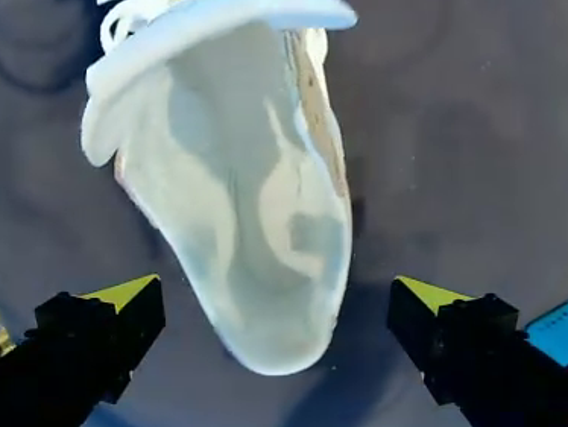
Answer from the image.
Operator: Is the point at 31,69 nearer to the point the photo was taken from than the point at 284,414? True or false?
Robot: True
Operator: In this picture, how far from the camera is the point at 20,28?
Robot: 17.3 cm
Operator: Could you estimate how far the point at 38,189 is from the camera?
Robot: 22.0 cm
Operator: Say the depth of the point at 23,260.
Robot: 24.2 cm
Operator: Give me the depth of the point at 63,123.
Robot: 20.4 cm
